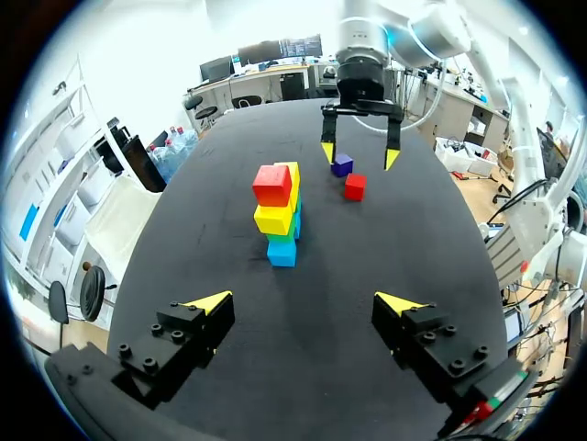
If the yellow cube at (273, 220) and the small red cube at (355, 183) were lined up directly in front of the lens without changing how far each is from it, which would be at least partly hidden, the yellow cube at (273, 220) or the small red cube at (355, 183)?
the small red cube
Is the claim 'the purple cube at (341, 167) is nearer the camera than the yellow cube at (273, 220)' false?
yes
